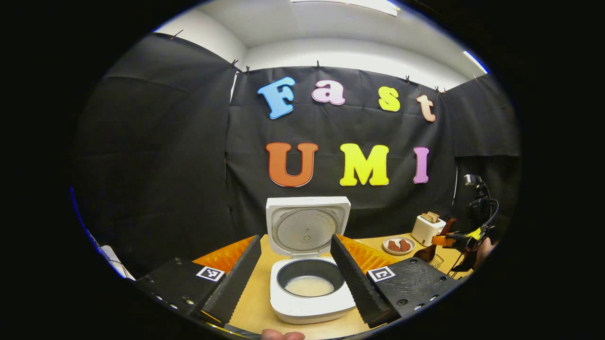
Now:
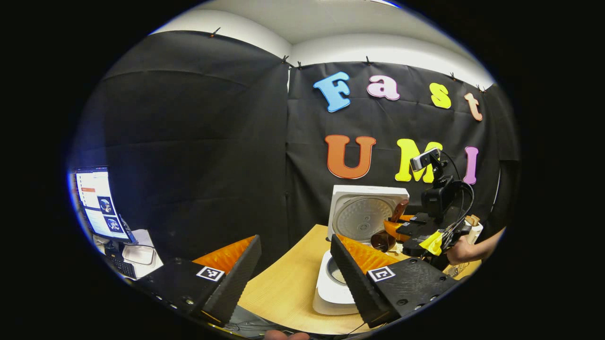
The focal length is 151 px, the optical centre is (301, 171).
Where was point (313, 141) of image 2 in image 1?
[253, 150]
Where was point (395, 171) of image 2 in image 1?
[339, 176]
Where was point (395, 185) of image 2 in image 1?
[337, 192]
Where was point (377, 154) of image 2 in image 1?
[320, 160]
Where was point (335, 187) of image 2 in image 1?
[269, 200]
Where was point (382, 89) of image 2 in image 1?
[327, 94]
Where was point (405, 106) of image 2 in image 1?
[350, 111]
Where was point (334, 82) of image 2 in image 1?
[279, 87]
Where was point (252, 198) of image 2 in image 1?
[195, 212]
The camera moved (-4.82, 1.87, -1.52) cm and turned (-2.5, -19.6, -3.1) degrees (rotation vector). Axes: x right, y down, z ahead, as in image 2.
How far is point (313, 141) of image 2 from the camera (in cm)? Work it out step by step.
Same point in image 1: (253, 150)
Lens distortion: small
With the camera's turn undone = (253, 150) rotated by (2.5, 19.6, 3.1) degrees = (307, 143)
Parallax in x = 307 - 313 = -6 px, too small to triangulate
Estimated depth: about 95.2 cm
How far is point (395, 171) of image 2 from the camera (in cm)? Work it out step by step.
Same point in image 1: (339, 176)
Lens distortion: too large to triangulate
Estimated depth: about 79.1 cm
